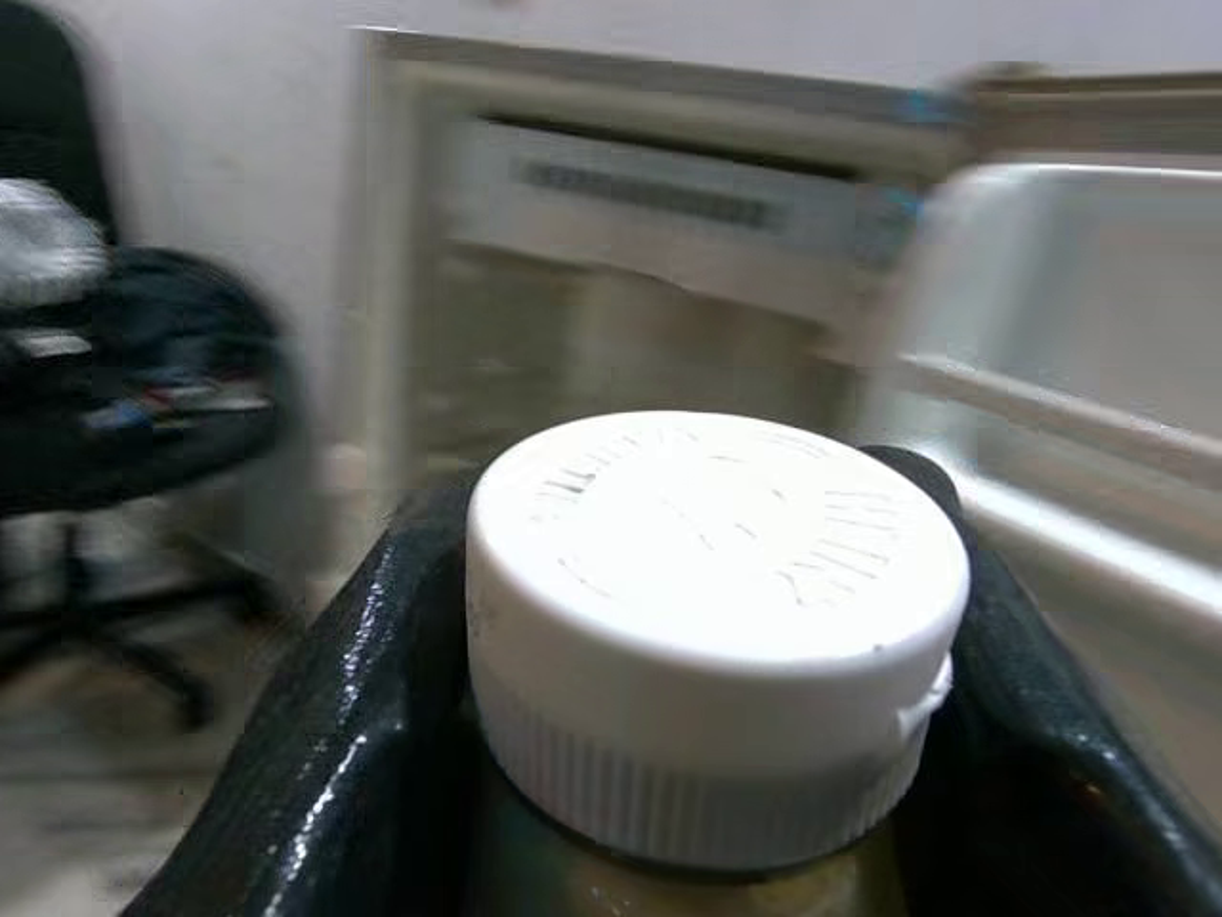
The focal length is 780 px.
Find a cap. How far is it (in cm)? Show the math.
Pixel: (716, 619)
Edges: (467, 605), (947, 674)
Size in the image = √((947 − 467)² + (674 − 605)²) = 485 px
Actual size ≈ 3.7 cm
Distance = focal length × actual size / size in the image = 780 × 3.7 / 485 = 6.0 cm
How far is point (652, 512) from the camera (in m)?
0.06
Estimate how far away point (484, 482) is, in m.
0.07
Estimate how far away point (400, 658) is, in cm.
6.0
